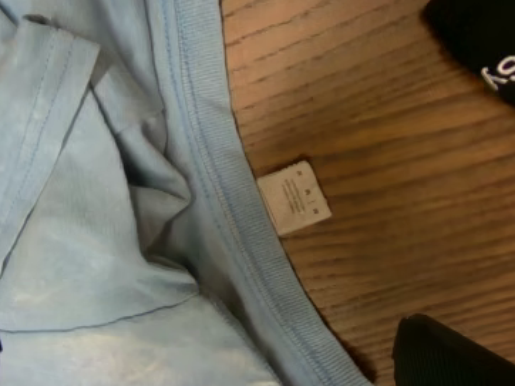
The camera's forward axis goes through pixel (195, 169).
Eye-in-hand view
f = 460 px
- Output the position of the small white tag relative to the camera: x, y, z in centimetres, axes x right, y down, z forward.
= (4.0, 0.8, 19.7)
